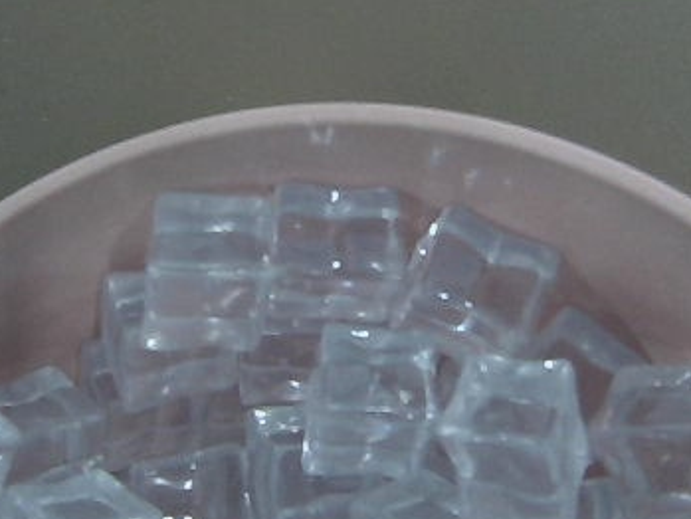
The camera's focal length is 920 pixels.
Where in the image can you see any ice? Answer: (x=363, y=460)
Based on this photo, what's the distance between the surface at (x=484, y=432) and the surface at (x=74, y=381)? Reply in plain English. Answer: ~8.4 cm
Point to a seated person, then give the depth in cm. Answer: There isn't a seated person in this view.
Based on this photo, what's the distance between the surface at (x=78, y=444) and the surface at (x=50, y=280)? Reply in plain English. Answer: Estimated: 3.8 cm.
